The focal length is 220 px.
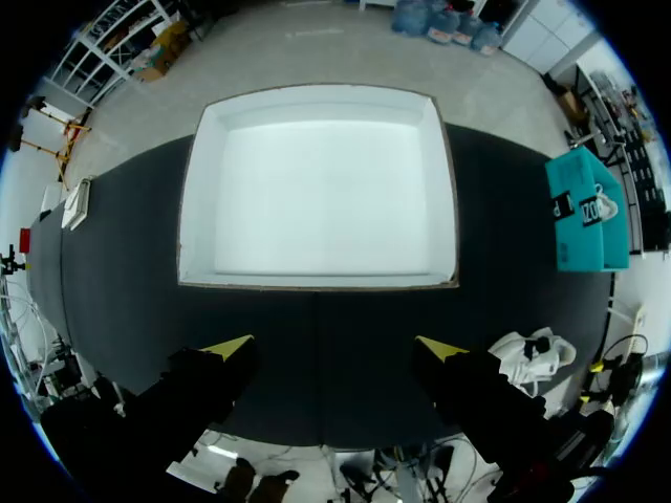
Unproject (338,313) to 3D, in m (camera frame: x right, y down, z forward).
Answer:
(0.003, 0.092, 0.350)

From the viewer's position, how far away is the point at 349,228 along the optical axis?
351 mm

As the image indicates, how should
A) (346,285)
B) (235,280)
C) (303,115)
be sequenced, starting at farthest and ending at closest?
(303,115), (235,280), (346,285)

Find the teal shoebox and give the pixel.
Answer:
(587,210)

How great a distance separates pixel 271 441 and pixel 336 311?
1.169 feet

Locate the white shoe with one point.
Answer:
(529, 351)

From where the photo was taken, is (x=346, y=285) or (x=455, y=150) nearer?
(x=346, y=285)

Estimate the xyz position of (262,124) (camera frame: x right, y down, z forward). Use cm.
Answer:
(-13.9, -25.2, 34.9)

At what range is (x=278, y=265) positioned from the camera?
1.151 feet

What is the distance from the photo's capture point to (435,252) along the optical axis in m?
0.31

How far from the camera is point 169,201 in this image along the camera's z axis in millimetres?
355

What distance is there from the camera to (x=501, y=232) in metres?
0.35

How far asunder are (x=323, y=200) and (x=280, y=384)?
13.20 inches

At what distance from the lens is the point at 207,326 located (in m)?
0.35

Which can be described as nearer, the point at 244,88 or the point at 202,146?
the point at 202,146

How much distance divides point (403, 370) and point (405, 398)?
0.229ft

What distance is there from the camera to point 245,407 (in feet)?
1.15

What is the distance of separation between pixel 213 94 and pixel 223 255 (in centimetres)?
38.9

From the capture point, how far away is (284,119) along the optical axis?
34.4 centimetres
